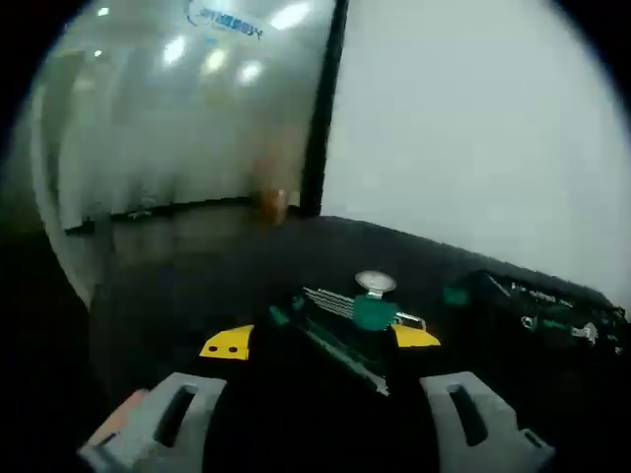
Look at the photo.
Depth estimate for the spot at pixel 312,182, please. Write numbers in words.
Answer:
seventy-one centimetres
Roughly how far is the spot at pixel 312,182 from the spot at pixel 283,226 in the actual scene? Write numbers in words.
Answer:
twenty-six centimetres
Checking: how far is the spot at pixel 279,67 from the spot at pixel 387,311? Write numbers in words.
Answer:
sixty-four centimetres
